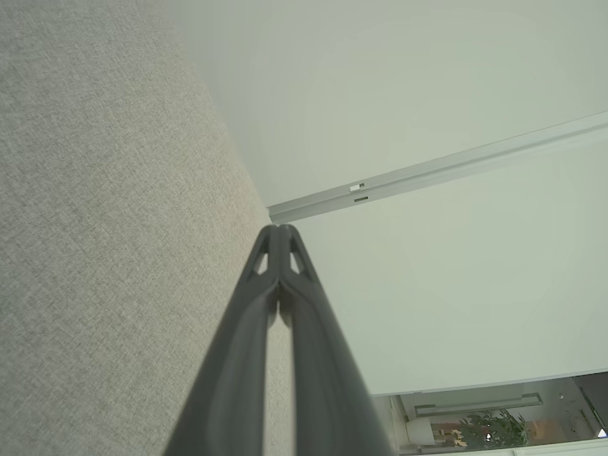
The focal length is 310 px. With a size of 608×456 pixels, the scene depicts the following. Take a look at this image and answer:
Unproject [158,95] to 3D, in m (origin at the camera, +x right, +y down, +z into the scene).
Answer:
(-0.116, -0.106, 0.234)

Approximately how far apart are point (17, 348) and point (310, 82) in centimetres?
59.3

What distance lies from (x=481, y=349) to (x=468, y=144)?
0.681m

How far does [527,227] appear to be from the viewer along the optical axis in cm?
73.8

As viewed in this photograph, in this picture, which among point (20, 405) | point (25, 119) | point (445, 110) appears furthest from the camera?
point (445, 110)

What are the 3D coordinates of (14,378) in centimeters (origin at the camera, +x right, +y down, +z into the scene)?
(-11.0, 5.8, 10.4)

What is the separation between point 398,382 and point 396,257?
53.9 centimetres

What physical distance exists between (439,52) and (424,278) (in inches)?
21.61

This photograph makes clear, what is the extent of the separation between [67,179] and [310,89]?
531 mm

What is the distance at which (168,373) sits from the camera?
17.8 cm

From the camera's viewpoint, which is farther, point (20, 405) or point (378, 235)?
point (378, 235)

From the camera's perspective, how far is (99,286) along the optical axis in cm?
14.6

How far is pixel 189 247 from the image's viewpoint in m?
0.224

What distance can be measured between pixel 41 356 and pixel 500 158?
2.427ft

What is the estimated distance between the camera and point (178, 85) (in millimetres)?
270

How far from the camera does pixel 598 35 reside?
19.32 inches

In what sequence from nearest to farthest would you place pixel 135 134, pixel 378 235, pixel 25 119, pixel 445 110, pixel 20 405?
pixel 20 405 < pixel 25 119 < pixel 135 134 < pixel 445 110 < pixel 378 235

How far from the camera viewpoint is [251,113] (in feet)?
2.088

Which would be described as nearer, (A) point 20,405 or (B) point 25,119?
(A) point 20,405

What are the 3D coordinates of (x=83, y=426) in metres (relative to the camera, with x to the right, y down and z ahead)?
(-0.097, 0.088, 0.125)

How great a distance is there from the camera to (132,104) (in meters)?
0.202

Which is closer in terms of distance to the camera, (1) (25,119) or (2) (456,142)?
(1) (25,119)

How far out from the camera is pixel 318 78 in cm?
58.1
